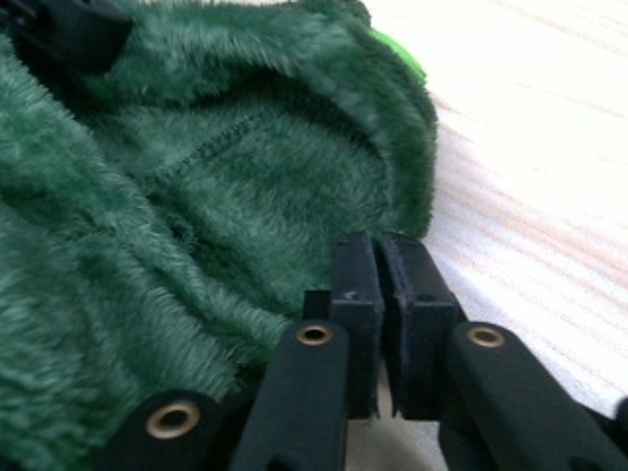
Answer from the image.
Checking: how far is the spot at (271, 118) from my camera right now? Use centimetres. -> About 12.4 centimetres.
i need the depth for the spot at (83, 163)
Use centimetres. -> About 9.8 centimetres.
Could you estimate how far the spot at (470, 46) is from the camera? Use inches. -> About 6.2 inches.
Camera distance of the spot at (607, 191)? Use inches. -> About 4.8 inches.
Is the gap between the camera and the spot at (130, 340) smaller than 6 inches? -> Yes.
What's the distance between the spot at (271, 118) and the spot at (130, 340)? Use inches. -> About 2.8 inches.
